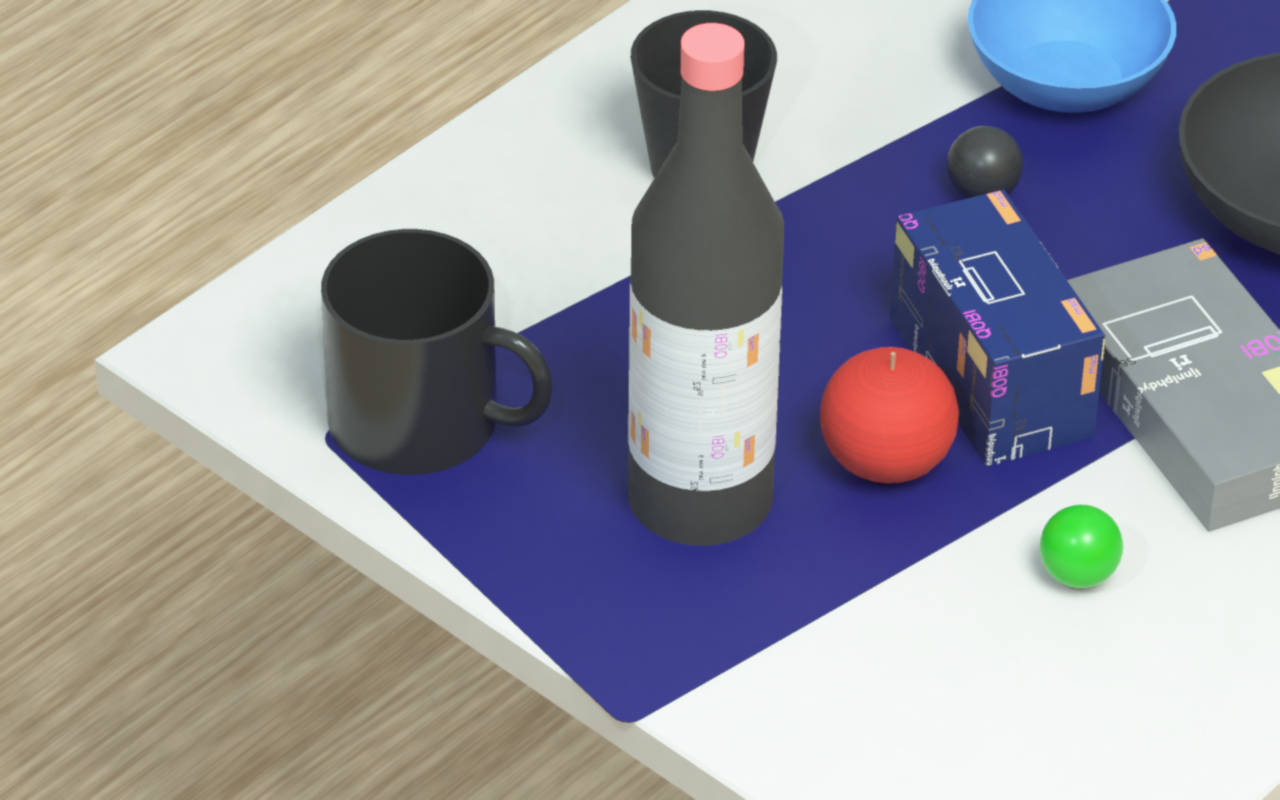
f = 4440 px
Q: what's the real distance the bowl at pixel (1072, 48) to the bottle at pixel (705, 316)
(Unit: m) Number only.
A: 0.49
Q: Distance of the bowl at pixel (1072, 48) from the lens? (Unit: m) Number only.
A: 2.60
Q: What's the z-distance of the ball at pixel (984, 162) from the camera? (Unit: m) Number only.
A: 2.47
